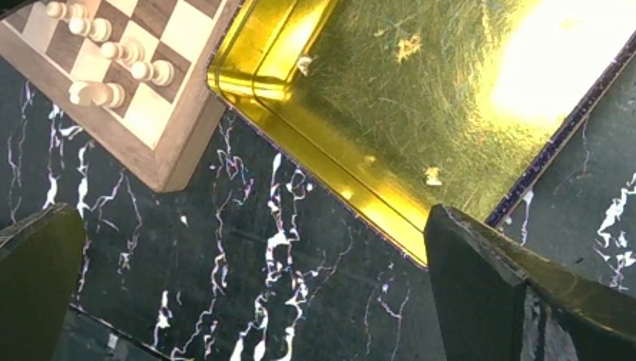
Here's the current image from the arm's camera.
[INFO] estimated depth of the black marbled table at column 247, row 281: 0.40 m
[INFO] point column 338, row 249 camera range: 0.37 m
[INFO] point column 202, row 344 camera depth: 0.42 m
